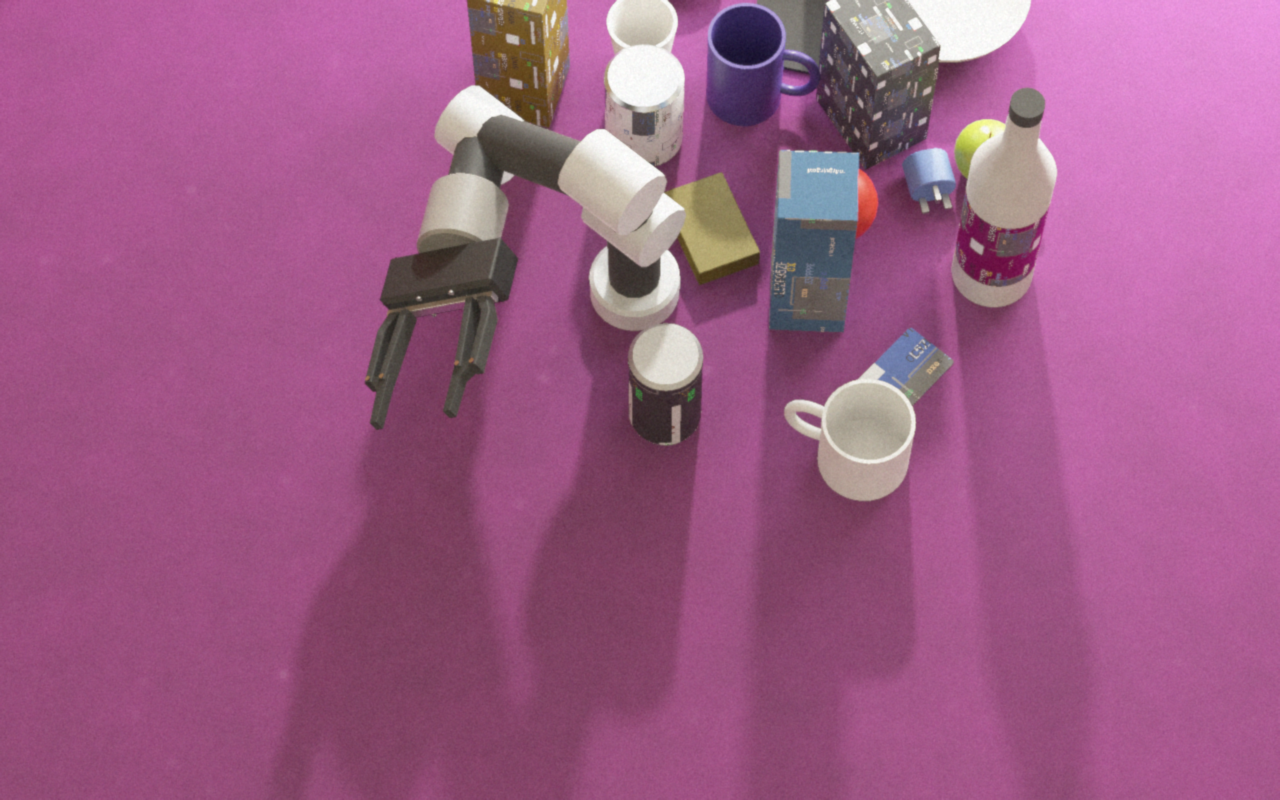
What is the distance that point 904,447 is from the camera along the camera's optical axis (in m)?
2.637

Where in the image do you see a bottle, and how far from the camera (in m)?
(1005, 208), 2.624 m

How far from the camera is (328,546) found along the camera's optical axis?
268.6 cm

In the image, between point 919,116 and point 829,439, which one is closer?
point 829,439

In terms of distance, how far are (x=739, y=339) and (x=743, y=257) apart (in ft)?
0.254

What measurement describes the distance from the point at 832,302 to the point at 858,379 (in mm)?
81

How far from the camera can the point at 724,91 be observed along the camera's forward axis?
2830mm

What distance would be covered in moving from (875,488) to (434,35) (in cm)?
64.7

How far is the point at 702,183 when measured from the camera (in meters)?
2.821

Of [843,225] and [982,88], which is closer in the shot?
[843,225]

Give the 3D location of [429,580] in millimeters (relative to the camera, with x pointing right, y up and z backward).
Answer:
(-188, -161, -2671)

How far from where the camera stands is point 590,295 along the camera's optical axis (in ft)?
9.154

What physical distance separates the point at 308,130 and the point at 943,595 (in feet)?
2.503

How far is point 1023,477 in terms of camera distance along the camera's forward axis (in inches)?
106.81

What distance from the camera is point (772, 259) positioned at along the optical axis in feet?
9.003

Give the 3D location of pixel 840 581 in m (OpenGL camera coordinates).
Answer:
(0.179, -0.162, -2.669)

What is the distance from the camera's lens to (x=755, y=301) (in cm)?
279.3
